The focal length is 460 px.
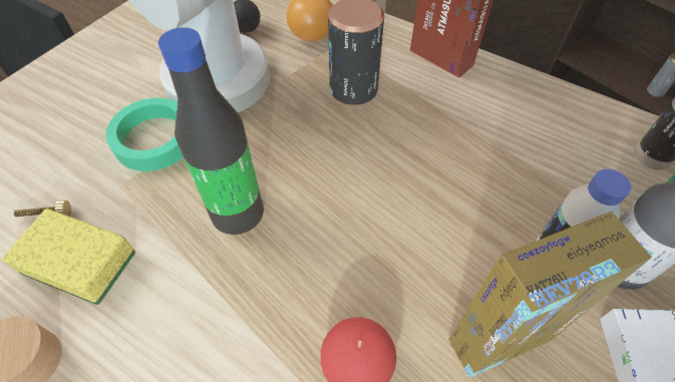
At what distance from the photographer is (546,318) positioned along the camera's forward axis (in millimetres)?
322

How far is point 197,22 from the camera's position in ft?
1.718

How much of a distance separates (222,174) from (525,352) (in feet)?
1.068

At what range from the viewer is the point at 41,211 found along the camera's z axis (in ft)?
1.682

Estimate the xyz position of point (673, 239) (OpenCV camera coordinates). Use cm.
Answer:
(28.5, 4.1, 39.1)

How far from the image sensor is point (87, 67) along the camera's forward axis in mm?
667

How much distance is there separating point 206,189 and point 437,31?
1.266 feet

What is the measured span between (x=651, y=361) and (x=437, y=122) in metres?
0.343

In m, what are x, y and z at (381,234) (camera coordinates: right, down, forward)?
(0.048, 0.047, 0.508)

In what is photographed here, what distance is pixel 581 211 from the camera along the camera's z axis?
0.412m

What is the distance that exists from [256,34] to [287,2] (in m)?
0.094

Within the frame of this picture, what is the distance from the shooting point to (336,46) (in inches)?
21.68

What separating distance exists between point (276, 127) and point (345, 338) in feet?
1.014

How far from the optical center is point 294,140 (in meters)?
0.586

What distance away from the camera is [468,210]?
526 mm

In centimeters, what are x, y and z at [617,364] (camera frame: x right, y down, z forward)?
(25.6, 15.8, 42.1)

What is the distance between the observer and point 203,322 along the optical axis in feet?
1.484
